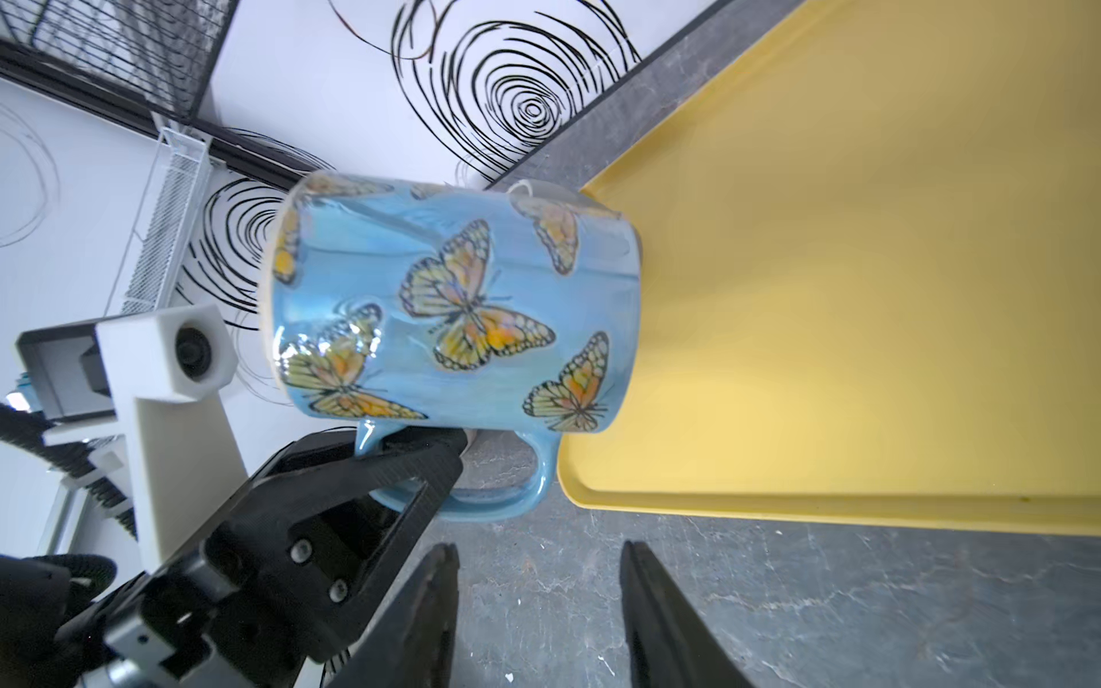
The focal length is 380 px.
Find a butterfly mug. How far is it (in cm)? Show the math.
Pixel: (449, 307)
Endpoints: (263, 340), (634, 357)
Size in the image = √((634 - 263)² + (357 - 340)²) = 371 px
Physical size ≈ 11.2 cm
Distance from the camera = focal length · physical size / size in the image = 380 · 11.2 / 371 = 11.5 cm
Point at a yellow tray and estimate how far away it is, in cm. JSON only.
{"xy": [862, 202], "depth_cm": 19.3}
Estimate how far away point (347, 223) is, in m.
0.114
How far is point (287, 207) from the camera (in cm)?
11.5
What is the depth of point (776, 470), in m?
0.197
